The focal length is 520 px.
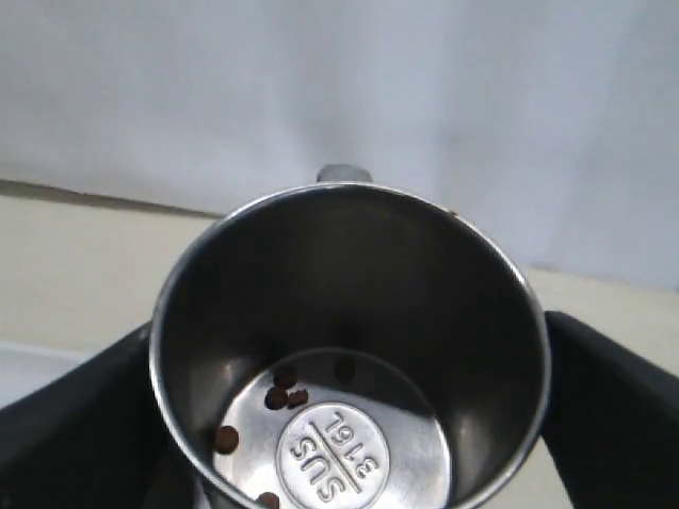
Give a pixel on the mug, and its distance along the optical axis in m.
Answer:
(352, 318), 0.136 m

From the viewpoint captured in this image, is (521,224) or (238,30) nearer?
(238,30)

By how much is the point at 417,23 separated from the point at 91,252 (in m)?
0.328

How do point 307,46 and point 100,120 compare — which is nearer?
point 307,46

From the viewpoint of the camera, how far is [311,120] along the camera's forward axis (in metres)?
0.440

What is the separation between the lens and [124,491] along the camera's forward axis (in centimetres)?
8.2

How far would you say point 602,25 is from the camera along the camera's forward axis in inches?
14.10

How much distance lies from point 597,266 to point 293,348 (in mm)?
434

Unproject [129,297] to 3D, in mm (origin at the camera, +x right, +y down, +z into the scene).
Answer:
(-165, 34, 418)

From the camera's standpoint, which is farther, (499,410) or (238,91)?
(238,91)

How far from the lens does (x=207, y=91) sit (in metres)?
0.433

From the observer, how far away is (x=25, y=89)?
44.8 centimetres

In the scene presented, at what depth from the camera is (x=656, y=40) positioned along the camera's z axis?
1.183 ft

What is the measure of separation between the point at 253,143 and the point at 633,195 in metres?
0.325

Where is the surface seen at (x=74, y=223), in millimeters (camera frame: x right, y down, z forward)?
(-246, -29, 489)

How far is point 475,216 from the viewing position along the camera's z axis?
18.62 inches

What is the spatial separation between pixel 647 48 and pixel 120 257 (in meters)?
0.439

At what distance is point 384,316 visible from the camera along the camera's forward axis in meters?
0.133
